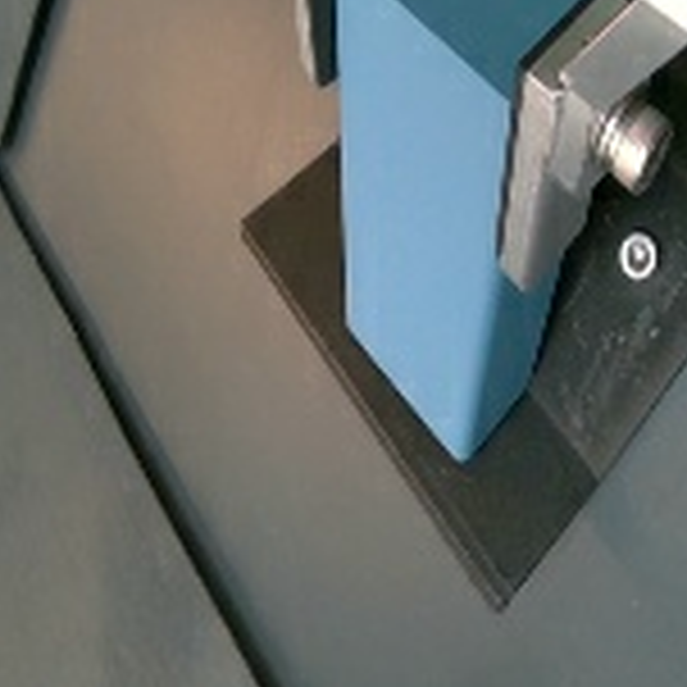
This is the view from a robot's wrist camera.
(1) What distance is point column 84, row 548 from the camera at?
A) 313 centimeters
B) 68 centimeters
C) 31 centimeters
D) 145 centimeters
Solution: C
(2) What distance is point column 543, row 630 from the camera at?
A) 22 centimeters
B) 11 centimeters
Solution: A
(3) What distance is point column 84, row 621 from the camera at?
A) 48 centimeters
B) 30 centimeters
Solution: B
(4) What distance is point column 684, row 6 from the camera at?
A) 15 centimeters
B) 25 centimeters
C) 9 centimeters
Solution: C
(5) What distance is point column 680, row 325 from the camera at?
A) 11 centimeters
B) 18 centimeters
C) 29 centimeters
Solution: B
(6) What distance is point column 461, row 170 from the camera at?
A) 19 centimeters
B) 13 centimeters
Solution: B
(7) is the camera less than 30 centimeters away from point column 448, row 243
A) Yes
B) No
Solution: A
